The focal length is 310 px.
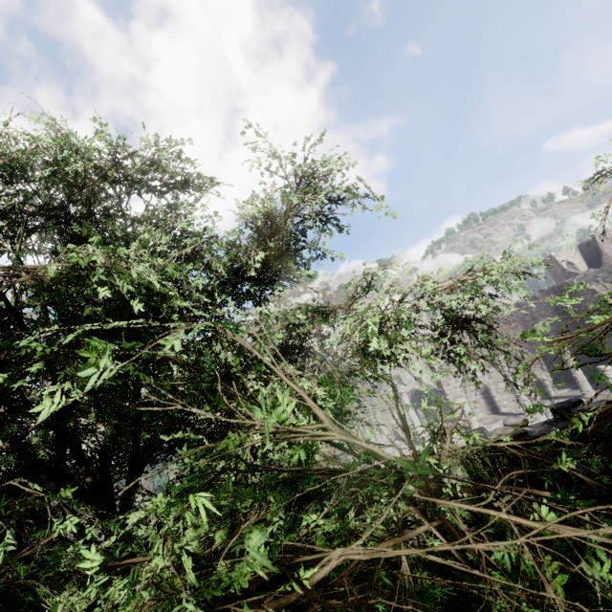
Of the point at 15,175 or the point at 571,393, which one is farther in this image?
the point at 571,393

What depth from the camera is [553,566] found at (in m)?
1.20

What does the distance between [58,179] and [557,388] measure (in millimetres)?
28890

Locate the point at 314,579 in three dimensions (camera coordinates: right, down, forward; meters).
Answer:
(0.02, 0.84, 0.94)

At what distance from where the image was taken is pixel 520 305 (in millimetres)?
23203

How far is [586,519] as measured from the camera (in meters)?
1.14

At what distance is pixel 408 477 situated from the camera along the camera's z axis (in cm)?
98

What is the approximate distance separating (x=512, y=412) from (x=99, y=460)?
25.1 metres

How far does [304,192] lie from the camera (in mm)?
4660

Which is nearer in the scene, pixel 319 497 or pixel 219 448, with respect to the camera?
pixel 219 448

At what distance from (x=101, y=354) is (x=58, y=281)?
4.93 ft

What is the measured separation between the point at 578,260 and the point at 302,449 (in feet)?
183

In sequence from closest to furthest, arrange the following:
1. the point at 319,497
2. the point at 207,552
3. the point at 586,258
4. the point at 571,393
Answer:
the point at 207,552, the point at 319,497, the point at 571,393, the point at 586,258

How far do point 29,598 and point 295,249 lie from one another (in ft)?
14.0

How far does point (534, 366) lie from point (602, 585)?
87.8 ft

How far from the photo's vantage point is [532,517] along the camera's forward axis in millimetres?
1328

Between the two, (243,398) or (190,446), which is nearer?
(243,398)

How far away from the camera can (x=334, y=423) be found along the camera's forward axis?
1624 millimetres

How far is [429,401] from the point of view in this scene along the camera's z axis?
1300 inches

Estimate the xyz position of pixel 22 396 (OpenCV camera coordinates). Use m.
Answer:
(-3.19, 1.02, 3.44)

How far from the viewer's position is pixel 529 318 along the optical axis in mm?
22891

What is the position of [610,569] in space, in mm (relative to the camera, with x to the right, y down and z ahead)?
(1103, 954, 1108)

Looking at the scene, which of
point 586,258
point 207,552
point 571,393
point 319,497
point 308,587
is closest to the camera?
point 308,587
